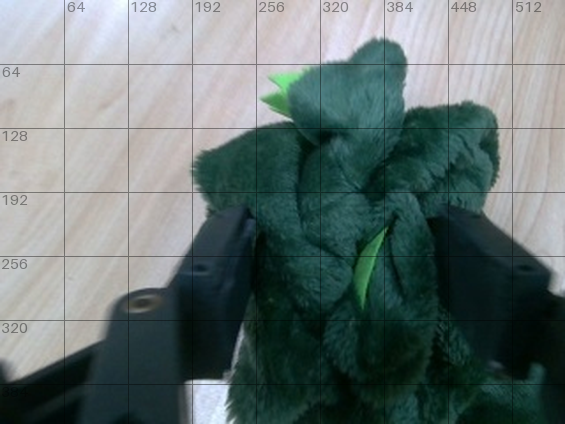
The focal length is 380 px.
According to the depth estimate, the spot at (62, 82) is 20.9 centimeters from the camera.
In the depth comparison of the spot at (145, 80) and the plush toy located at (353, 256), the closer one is the plush toy located at (353, 256).
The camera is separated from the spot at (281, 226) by 8.9 centimeters.
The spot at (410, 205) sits 8.6 centimeters from the camera.
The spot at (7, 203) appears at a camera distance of 19.7 centimeters.
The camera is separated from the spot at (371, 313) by 8.1 centimeters.
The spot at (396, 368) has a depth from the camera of 7.9 centimeters.
